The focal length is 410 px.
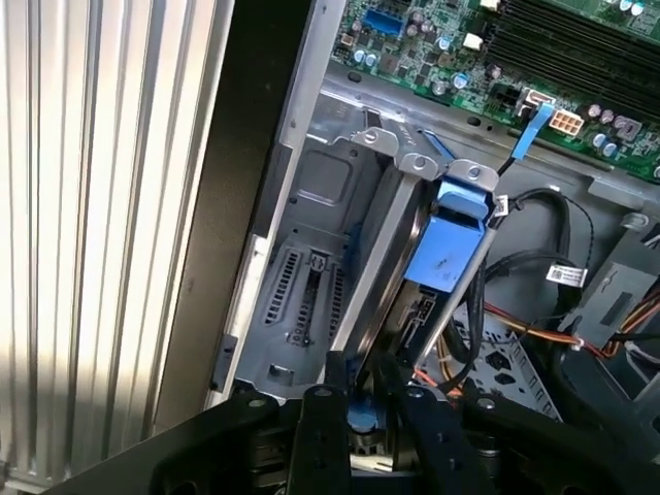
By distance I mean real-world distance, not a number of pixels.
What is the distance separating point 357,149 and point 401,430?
0.221 m

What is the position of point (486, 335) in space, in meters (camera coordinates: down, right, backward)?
(0.067, 0.126, -0.329)

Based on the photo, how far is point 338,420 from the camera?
96 mm

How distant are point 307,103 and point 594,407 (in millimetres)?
249

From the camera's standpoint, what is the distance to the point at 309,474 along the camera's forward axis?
2.92 inches

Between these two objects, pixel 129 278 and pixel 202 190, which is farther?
pixel 129 278

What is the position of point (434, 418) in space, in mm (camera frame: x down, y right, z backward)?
(39, 25, -96)

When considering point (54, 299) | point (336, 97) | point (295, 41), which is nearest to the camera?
point (295, 41)

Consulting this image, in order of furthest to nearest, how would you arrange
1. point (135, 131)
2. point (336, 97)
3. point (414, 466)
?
point (135, 131) → point (336, 97) → point (414, 466)

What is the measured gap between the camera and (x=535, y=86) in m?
0.248

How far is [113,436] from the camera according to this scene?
0.436m

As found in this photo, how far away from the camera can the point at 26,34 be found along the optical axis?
27.5cm

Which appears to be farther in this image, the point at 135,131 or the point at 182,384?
the point at 135,131

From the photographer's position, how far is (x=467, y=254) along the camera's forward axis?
5.83 inches

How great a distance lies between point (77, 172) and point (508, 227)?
13.10 inches

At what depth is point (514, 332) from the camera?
32.9 centimetres

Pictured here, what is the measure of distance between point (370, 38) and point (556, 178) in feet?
0.531

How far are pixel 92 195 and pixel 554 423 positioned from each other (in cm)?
34.0

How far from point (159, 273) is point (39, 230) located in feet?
0.342

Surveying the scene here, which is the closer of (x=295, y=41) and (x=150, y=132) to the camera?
(x=295, y=41)

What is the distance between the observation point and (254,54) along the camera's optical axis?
0.109 meters

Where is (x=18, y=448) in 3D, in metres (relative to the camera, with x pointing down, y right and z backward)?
(0.222, -0.354, -0.457)

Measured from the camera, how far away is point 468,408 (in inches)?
4.12
